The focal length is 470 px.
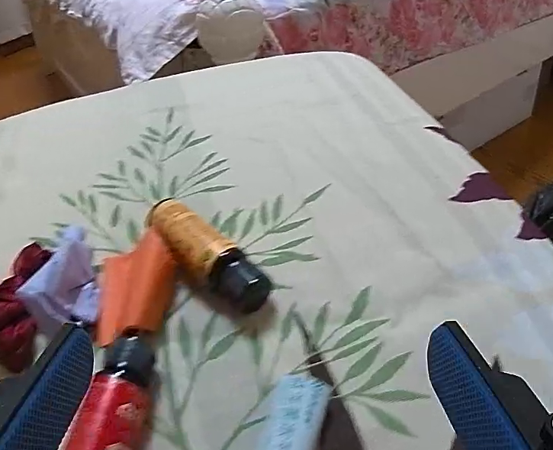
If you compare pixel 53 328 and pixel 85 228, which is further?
pixel 85 228

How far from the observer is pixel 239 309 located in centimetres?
19.9

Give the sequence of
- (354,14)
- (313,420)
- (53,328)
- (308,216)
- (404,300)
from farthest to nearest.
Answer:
(354,14)
(308,216)
(404,300)
(53,328)
(313,420)

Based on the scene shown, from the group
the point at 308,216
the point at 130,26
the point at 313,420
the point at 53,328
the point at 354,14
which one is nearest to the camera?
the point at 313,420

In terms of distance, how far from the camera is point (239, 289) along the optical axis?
0.194 m

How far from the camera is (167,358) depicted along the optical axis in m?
0.187

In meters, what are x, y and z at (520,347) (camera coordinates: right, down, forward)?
(0.107, 0.054, 0.183)

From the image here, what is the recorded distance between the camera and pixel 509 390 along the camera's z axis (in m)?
0.083

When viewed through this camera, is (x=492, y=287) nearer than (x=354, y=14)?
Yes

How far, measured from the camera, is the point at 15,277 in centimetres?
19.8

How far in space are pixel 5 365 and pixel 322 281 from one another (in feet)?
0.490

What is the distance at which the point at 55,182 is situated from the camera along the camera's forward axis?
0.284 metres

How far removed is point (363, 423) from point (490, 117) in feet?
4.460

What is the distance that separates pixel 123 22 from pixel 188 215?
54.8cm

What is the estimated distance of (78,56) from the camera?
1426 millimetres

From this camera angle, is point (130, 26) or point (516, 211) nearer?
point (516, 211)

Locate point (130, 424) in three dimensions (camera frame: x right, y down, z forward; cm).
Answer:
(-5.1, 7.0, 15.0)

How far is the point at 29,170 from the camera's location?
0.298 meters

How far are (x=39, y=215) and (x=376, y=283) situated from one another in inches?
7.81

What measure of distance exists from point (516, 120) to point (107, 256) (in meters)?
1.550

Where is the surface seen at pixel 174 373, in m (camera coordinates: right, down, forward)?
(-0.041, 0.060, 0.181)

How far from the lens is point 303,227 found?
24.2 centimetres

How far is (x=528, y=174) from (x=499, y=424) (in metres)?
1.401
